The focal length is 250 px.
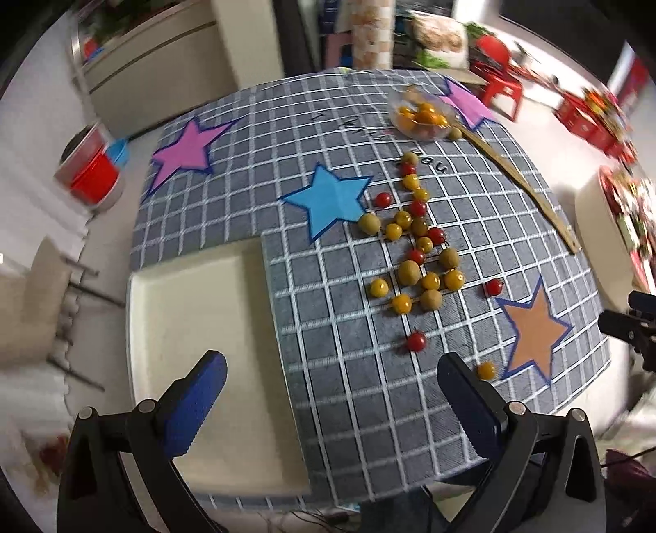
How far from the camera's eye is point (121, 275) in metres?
0.898

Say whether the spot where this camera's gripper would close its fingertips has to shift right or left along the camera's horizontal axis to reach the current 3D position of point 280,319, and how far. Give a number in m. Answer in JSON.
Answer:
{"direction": "left", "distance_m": 0.054}

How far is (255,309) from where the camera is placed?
0.893ft

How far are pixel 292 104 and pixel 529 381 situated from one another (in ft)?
1.952

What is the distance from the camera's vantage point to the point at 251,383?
0.801 ft

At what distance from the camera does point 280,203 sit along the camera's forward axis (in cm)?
32.1

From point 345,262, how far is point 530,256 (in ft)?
0.885

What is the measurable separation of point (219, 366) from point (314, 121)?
0.421 meters

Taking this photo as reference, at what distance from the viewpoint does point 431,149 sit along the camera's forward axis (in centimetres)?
34.6

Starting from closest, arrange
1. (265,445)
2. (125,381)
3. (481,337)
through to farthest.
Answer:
(265,445) → (481,337) → (125,381)

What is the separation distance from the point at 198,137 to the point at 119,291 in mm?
925

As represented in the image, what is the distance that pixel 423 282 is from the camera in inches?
10.47

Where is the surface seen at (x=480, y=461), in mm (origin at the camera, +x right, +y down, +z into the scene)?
(175, 212, 197)

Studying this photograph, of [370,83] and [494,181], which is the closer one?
[494,181]

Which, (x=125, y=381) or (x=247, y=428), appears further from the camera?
(x=125, y=381)

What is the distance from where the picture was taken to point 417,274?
260 millimetres

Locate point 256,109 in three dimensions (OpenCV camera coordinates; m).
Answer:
(-0.148, -0.338, 0.407)

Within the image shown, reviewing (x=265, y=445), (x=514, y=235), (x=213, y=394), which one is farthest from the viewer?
(x=514, y=235)

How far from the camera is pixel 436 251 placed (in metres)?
0.287

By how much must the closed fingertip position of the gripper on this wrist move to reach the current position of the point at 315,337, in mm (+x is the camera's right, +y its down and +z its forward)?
(-16, 27, 132)

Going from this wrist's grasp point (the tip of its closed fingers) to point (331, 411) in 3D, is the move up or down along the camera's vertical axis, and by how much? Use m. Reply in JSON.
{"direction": "down", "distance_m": 0.101}

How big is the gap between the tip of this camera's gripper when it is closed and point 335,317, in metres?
0.138

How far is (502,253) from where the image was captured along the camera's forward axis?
0.925ft

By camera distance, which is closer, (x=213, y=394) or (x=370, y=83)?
(x=213, y=394)

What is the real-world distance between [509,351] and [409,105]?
43.1 centimetres

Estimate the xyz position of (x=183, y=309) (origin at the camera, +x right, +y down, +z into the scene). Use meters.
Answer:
(-0.183, 0.038, 0.275)

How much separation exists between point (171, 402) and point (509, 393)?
0.325 meters
